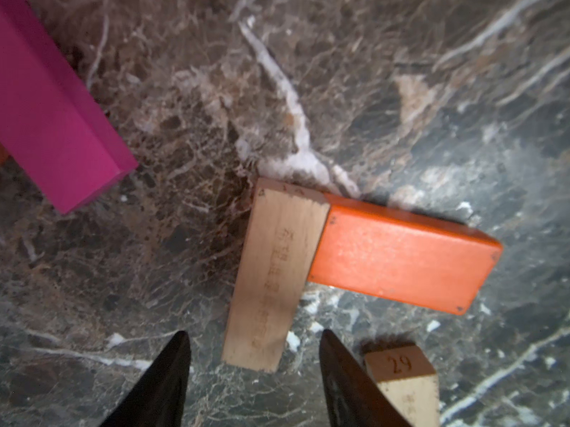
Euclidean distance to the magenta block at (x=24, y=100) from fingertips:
10.9 cm
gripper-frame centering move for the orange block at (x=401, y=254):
right by 5.2 cm; up by 3.6 cm
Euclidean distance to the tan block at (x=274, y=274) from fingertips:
2.9 cm
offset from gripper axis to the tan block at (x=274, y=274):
right by 0.8 cm; up by 2.7 cm
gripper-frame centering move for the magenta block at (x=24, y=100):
left by 7.0 cm; up by 8.2 cm
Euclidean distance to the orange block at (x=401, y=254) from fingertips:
6.4 cm
